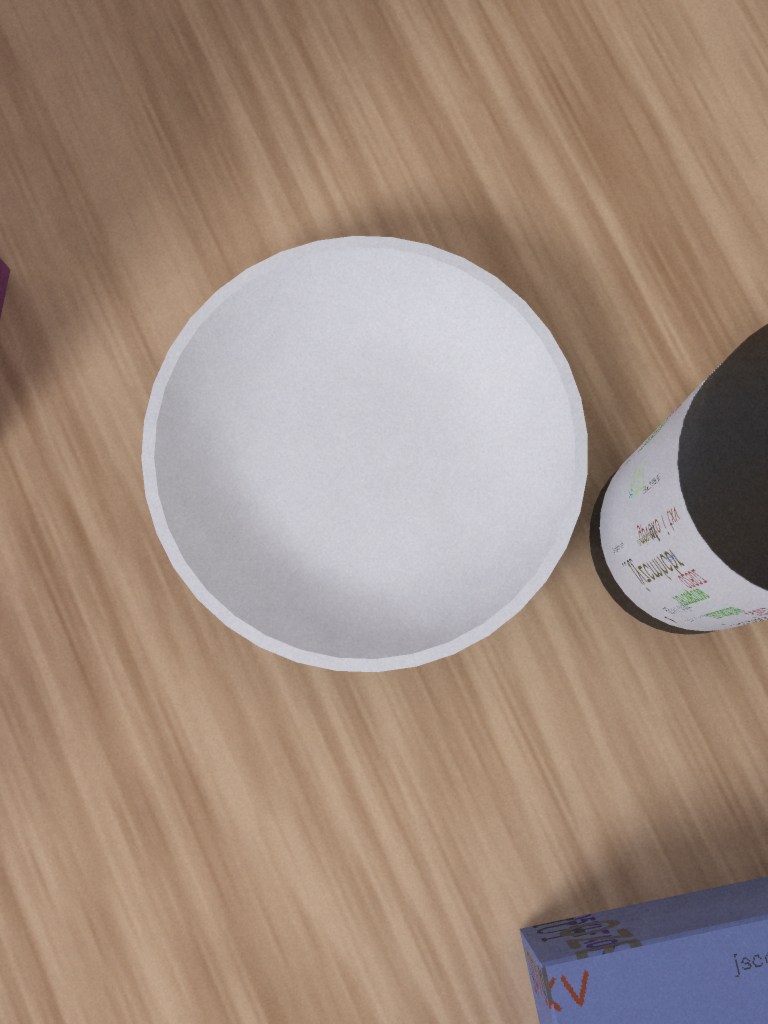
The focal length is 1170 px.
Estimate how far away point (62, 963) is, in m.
0.277
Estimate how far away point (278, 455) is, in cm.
29.4
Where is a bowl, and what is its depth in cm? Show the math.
Location: (364, 454)
Opposite edges: (168, 555), (561, 352)
Size in the image = √((561 − 168)² + (555 − 352)²) = 442 px
Physical size ≈ 10.5 cm
Distance = focal length × physical size / size in the image = 1170 × 10.5 / 442 = 27.8 cm
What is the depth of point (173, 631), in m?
0.290
